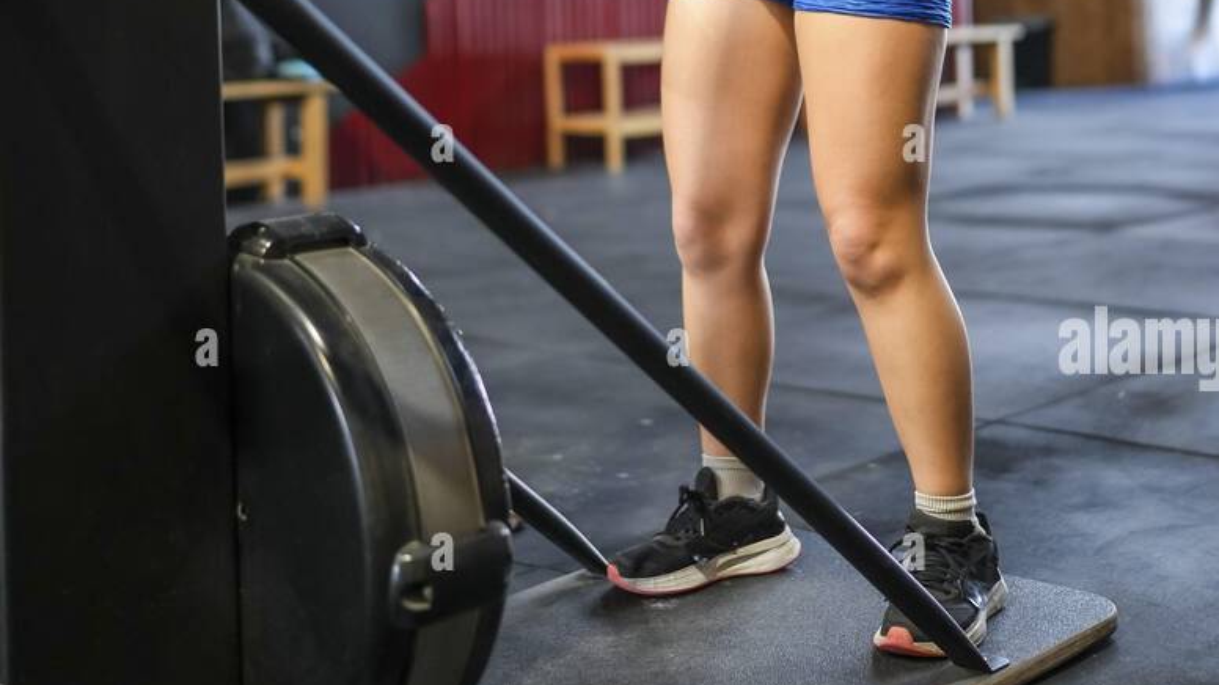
Question: Checking: how far is the black athletic sneaker located at x=709, y=544 from my camera right now?
Answer: 2.93 m

Question: Range to pixel x=387, y=511?
Answer: 2.10 m

Question: I'd like the distance from the camera to pixel x=88, y=346.
Answer: 2.15 m

Question: Depth of pixel x=200, y=589 from the viewer?
Answer: 2.20 m

Question: So how far away from us is pixel x=76, y=285 in this picture?
Answer: 2.15 m

Question: Measure the straight-line distance from the black athletic sneaker located at x=709, y=544 to pixel x=76, y=285.
Answer: 1.02 m

Question: I'm wondering how far pixel x=387, y=511 is from pixel x=200, y=589.
Answer: 0.22 m

